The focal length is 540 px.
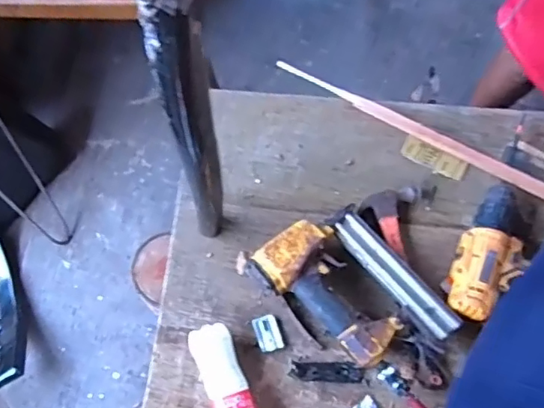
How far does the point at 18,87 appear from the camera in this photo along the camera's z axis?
1292 mm

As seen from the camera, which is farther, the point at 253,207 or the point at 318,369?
the point at 253,207

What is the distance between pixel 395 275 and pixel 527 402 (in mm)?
425

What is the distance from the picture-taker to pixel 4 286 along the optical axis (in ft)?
3.827

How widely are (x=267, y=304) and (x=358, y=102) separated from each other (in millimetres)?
338

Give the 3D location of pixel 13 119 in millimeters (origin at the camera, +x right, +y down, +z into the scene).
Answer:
(-653, -217, 1308)

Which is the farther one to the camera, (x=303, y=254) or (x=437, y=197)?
(x=437, y=197)

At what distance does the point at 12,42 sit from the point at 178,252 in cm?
83.0

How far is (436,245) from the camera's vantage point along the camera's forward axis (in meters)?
0.791

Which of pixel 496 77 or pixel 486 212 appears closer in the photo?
pixel 486 212

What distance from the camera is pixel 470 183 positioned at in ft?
2.705

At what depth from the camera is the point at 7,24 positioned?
4.064ft

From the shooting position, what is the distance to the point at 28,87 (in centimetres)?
130.7

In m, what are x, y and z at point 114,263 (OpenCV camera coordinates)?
(-0.386, 0.147, 1.273)

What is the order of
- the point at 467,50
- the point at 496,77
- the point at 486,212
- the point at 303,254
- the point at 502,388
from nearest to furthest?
1. the point at 502,388
2. the point at 303,254
3. the point at 486,212
4. the point at 496,77
5. the point at 467,50

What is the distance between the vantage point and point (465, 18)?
1523 mm

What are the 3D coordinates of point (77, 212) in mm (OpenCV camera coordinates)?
(-484, 21, 1291)

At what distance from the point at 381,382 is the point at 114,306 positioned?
721 millimetres

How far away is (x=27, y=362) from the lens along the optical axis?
1139mm

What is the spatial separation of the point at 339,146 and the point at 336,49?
28.51 inches

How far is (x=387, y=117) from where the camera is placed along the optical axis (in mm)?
853

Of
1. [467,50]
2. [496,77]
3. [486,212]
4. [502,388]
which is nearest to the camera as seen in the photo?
[502,388]

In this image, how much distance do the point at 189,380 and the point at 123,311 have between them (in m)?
0.577
